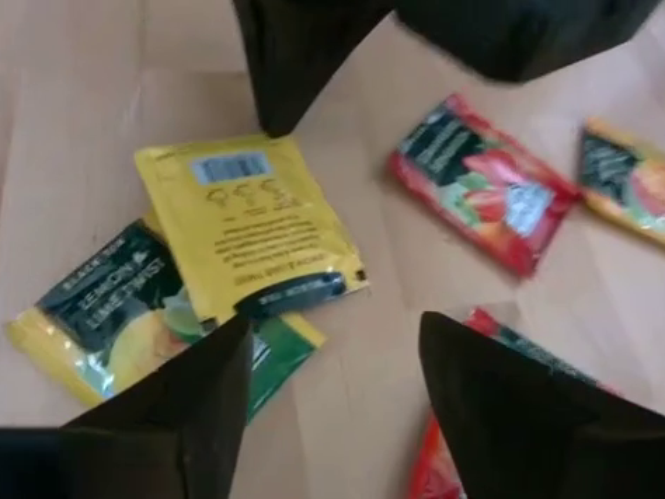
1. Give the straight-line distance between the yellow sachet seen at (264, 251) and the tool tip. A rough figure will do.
0.06 m
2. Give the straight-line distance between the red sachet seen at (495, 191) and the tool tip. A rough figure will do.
0.13 m
